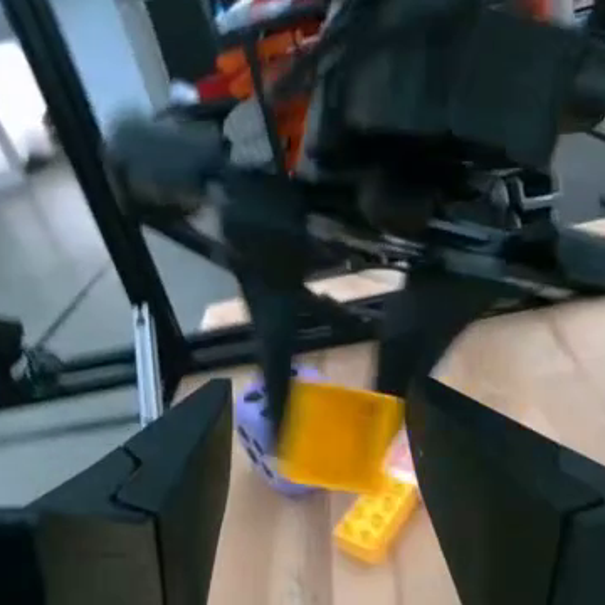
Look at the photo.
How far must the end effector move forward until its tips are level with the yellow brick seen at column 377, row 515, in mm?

221 millimeters

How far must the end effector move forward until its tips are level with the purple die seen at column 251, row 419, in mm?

286 millimeters

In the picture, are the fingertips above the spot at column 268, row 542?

Yes

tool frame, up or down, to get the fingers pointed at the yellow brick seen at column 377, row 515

Down

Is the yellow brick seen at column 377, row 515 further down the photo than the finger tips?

Yes

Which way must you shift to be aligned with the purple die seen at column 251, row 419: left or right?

Left

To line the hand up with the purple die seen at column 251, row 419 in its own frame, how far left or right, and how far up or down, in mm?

Left by 22 millimeters, then down by 185 millimeters

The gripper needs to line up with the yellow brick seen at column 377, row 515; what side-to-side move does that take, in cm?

Right by 7.1 centimeters

